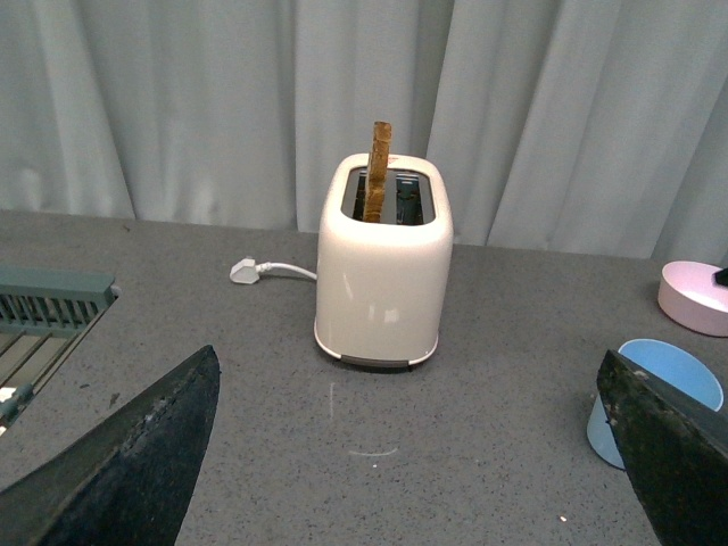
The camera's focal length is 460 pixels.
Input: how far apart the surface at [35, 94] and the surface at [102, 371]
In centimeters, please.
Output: About 45.7 cm apart.
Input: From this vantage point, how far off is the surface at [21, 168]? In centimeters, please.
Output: 71.3 cm or so.
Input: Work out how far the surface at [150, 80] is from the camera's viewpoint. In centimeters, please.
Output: Approximately 63.6 cm.
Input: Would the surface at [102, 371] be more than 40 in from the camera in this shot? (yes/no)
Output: No.
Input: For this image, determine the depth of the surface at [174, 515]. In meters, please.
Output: Maybe 0.082 m.
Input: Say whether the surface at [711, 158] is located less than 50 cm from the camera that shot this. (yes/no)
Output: No.
